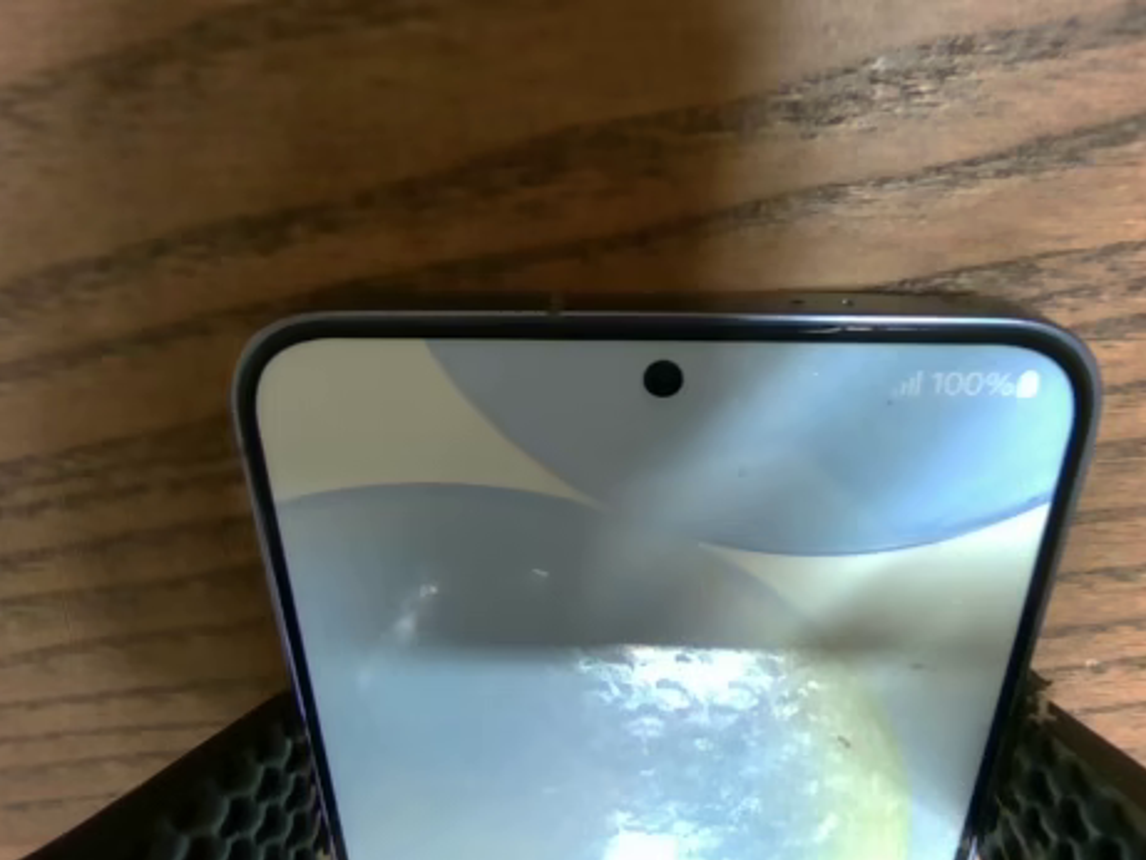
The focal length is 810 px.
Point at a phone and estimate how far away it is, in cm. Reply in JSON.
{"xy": [660, 538], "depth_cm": 7.9}
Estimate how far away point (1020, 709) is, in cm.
8.8
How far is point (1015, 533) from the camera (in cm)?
7.8
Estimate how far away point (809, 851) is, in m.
0.10
